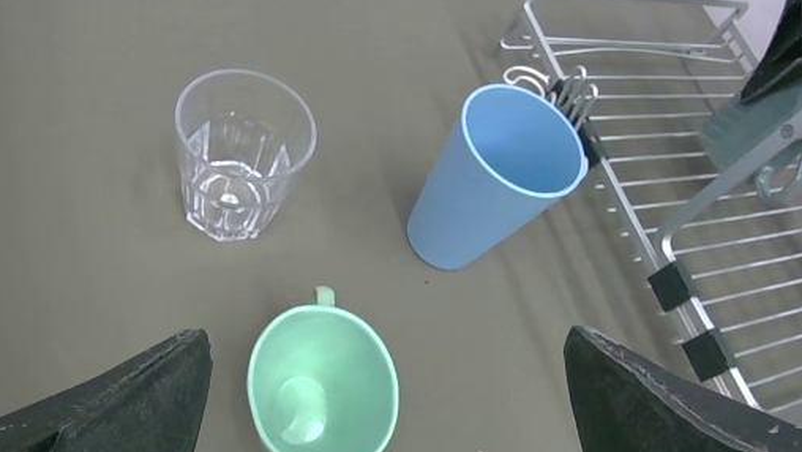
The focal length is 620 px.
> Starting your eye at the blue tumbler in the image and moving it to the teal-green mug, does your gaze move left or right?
left
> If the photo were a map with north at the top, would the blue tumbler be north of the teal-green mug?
yes
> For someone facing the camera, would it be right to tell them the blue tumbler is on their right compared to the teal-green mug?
no
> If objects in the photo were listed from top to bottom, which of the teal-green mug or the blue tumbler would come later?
the teal-green mug
